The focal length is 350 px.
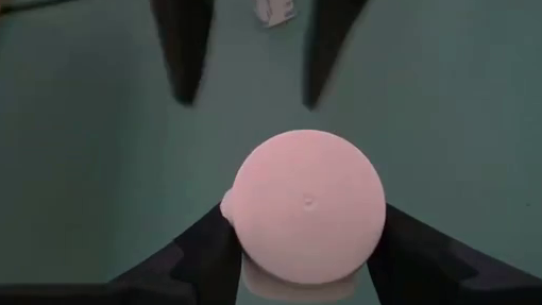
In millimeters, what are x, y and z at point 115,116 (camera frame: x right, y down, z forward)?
(-155, -36, 342)

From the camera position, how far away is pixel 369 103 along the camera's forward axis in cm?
28.9

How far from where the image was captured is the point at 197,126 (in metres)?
0.32

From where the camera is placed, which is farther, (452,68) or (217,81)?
(217,81)

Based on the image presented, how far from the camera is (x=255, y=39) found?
34.2 cm

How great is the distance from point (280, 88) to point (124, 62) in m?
0.18

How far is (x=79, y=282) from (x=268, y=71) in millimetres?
248

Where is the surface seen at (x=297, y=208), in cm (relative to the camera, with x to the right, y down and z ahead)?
(0.7, 1.4, 8.8)

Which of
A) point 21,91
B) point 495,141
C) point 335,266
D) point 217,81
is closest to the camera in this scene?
point 335,266

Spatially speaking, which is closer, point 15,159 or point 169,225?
point 169,225

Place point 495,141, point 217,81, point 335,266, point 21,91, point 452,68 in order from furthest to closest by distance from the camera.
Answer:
point 21,91, point 217,81, point 452,68, point 495,141, point 335,266

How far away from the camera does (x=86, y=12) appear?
1.364 ft

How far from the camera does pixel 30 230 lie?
310 millimetres

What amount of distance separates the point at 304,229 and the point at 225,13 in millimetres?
330

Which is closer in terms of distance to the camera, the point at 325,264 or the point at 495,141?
the point at 325,264

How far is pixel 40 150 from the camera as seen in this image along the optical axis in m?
0.34

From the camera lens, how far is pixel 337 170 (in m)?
0.09

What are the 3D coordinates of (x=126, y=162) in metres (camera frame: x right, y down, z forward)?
(-0.133, 0.009, 0.317)

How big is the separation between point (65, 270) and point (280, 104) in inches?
9.09

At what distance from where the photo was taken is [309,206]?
88 mm

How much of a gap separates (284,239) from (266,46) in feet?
0.92

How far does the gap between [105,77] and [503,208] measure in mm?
381

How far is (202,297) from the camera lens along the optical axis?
0.210ft
